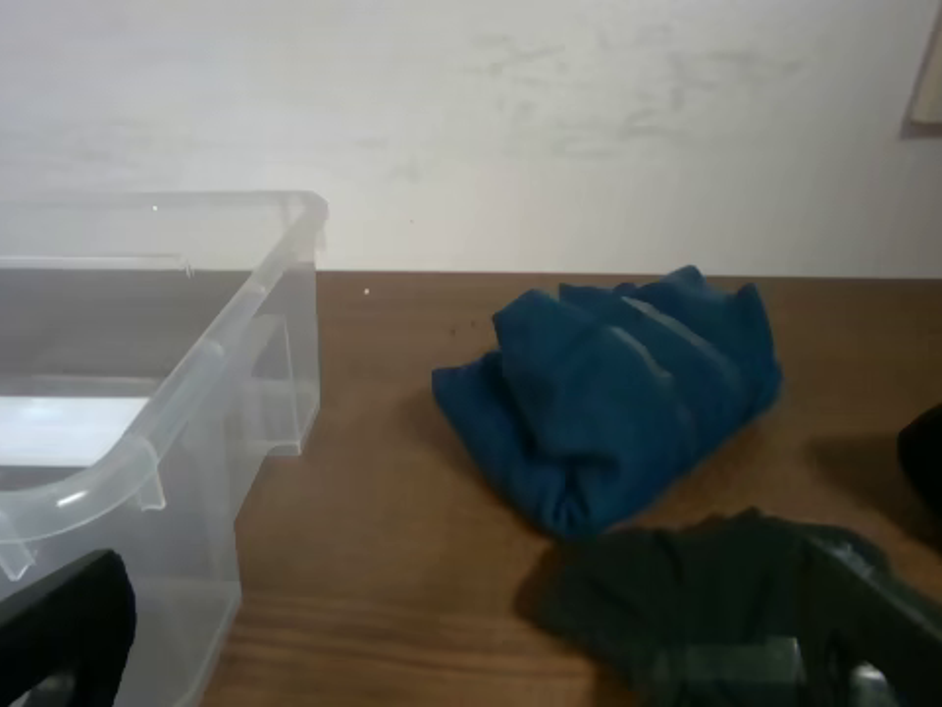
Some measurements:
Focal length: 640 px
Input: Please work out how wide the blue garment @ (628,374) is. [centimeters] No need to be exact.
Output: Close to 11 cm.
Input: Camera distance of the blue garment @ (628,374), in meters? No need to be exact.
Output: It's 0.30 m away.
